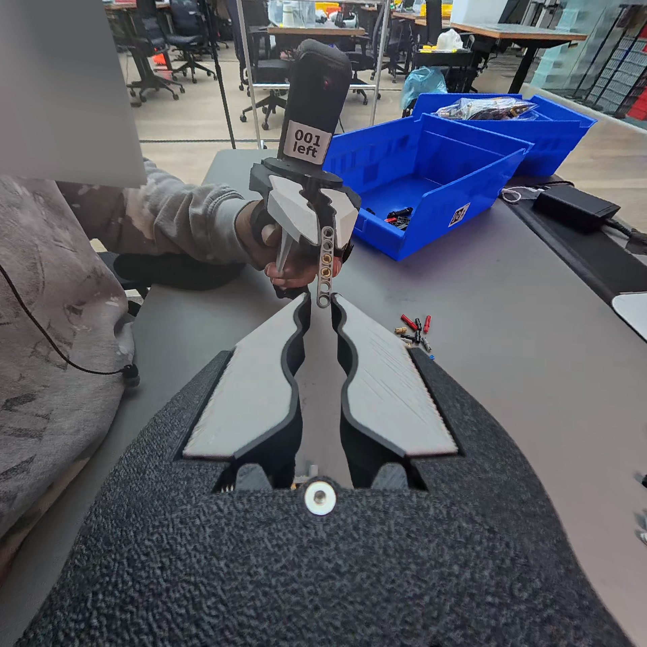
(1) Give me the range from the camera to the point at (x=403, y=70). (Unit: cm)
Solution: Somewhere near 437.5 cm.
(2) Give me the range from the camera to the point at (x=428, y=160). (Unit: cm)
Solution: Somewhere near 54.7 cm.
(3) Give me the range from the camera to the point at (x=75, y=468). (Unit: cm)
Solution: Somewhere near 20.7 cm.
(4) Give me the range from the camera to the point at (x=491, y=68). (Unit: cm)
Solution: Somewhere near 438.9 cm.
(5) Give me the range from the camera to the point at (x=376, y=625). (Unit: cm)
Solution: Somewhere near 3.8 cm.
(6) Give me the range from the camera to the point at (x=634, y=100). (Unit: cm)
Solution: Somewhere near 345.8 cm.
